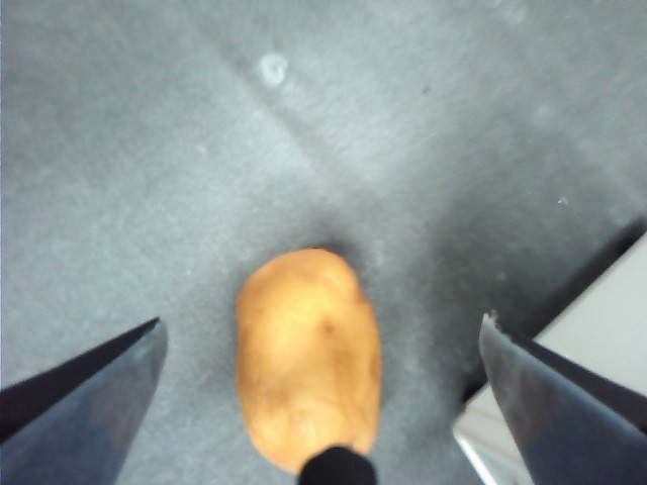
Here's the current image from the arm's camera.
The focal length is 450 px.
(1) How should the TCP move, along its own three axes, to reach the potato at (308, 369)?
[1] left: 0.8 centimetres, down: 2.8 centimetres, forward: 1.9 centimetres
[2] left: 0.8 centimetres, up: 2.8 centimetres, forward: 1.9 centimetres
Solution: 1
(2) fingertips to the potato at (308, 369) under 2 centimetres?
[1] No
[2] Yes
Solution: 1
